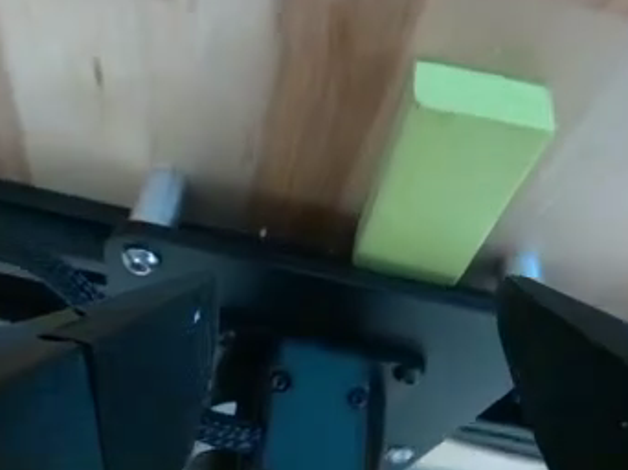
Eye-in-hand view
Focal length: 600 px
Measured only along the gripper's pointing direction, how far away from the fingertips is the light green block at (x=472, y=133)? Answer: 3.2 cm
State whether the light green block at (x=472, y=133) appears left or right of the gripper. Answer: right
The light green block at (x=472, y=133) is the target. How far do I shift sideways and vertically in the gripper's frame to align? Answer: right by 2.7 cm, up by 2.5 cm
